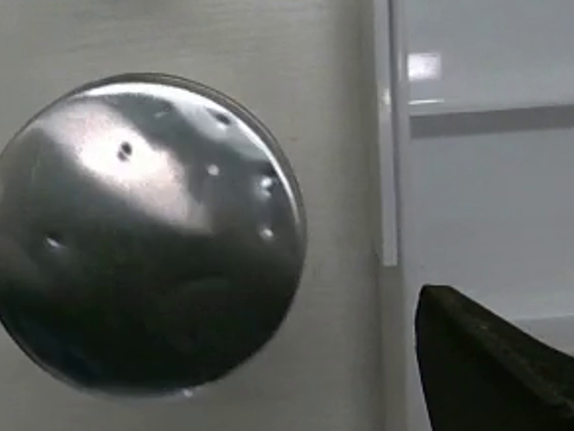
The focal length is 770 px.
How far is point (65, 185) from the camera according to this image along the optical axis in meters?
0.129

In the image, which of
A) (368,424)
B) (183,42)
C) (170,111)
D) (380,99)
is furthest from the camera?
(368,424)

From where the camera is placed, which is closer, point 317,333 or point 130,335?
point 130,335

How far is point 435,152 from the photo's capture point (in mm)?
278

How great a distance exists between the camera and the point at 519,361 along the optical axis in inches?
4.09

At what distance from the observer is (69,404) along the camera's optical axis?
0.287 meters

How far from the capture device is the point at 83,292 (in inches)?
5.19

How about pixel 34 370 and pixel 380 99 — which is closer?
pixel 380 99

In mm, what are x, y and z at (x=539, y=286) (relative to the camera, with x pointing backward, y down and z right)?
(-288, 26, 91)

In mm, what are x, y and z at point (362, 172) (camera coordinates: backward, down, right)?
(-284, -16, 27)

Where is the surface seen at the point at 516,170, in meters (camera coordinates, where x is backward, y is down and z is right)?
(-0.282, -0.016, 0.081)

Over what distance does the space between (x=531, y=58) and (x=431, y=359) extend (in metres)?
0.168

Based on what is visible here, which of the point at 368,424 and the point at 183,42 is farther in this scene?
the point at 368,424

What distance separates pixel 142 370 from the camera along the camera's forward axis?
13.5 centimetres

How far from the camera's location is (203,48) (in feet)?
0.898

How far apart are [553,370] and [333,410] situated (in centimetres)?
20.3

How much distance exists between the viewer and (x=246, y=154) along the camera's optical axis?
0.131m

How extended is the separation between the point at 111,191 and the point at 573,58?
20.3cm

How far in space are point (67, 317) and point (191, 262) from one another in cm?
2.4

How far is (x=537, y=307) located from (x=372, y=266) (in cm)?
6.2

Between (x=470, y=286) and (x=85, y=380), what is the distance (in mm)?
182

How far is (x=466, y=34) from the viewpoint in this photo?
27.3 centimetres

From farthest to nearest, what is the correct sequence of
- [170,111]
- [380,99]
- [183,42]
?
[183,42]
[380,99]
[170,111]
